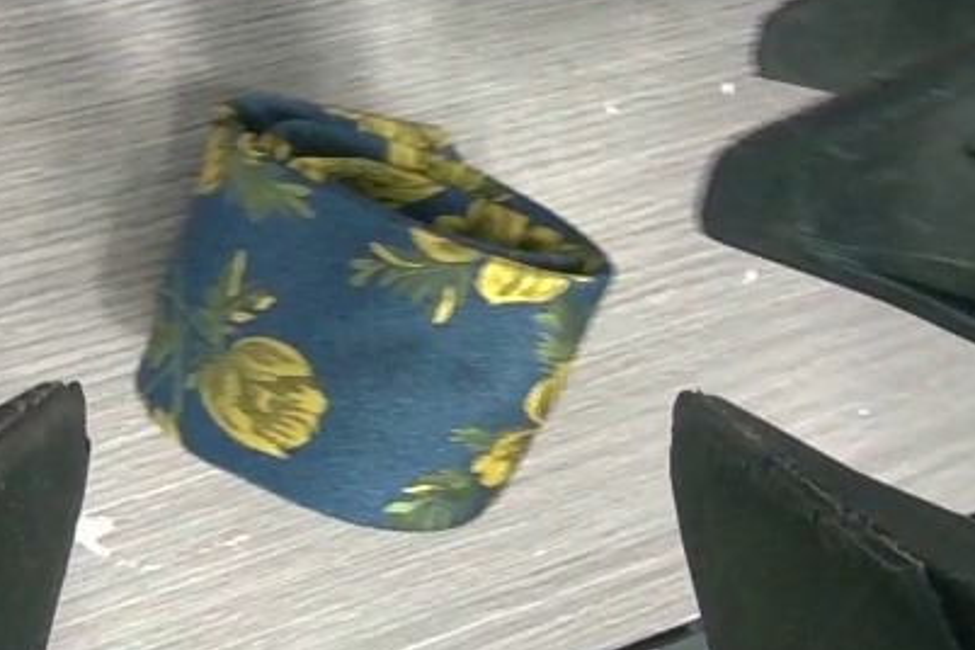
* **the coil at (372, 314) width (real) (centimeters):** 8.0
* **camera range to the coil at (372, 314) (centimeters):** 18.6
